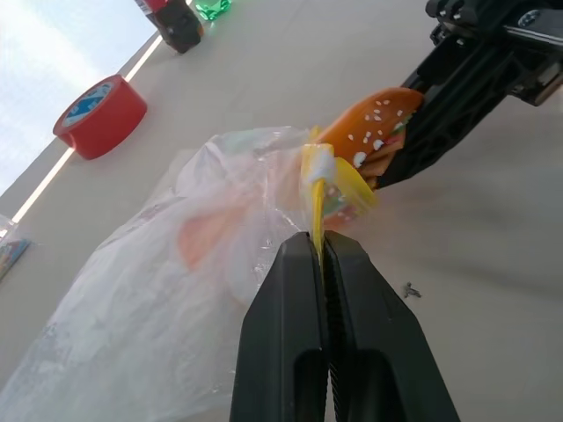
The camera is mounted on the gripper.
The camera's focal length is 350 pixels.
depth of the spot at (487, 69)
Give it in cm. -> About 12.9 cm
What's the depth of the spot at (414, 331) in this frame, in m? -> About 0.063 m
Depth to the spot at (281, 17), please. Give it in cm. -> About 42.8 cm
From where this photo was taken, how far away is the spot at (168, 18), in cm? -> About 47.2 cm
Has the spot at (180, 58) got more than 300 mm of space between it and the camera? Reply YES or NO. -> YES
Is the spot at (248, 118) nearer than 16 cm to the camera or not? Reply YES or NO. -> NO
